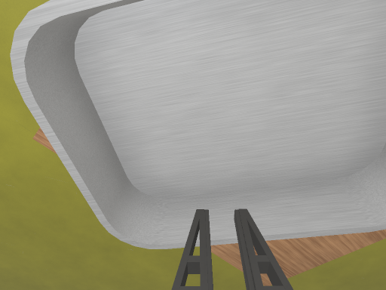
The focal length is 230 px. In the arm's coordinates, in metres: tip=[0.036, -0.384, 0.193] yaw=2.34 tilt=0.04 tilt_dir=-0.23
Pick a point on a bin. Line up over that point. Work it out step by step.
Bin: at (213, 113)
Spot straight below the gripper: (214, 112)
Gap right in the picture ≈ -0.001 m
Gap up in the picture ≈ -0.001 m
Picture right, in the arm's axes = (cos(yaw), sin(yaw)) = (cos(2.34), sin(2.34)) = (-0.696, 0.718)
Picture up, in the arm's axes = (-sin(yaw), cos(yaw)) = (-0.718, -0.696)
Move = gap right × picture right + gap up × picture up = -0.001 × (-0.696, 0.718) + (-0.001) × (-0.718, -0.696) = (0.001, 0.000) m
Goal = tip + move = (0.036, -0.384) + (0.001, 0.000) = (0.037, -0.384) m
Length of the move = √(0.001² + 0.000²) = 0.001 m
Lined up already (within 0.02 m)? 0.001 < 0.02, so yes
